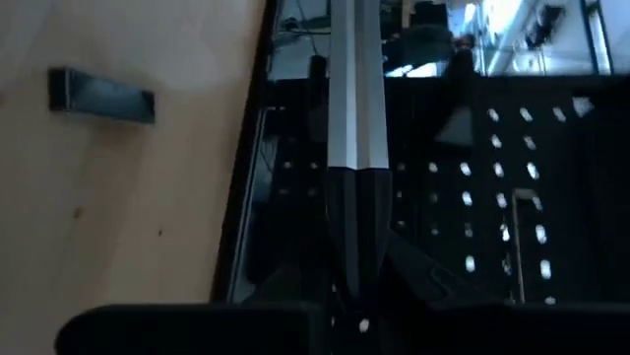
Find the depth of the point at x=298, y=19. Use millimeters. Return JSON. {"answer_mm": 436}
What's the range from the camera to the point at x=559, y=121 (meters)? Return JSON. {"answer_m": 0.331}
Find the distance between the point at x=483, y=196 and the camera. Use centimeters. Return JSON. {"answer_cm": 31.7}
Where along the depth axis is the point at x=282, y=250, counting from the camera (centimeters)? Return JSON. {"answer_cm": 33.8}
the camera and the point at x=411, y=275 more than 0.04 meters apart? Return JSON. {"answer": true}
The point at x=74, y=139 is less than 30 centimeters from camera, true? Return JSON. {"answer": true}
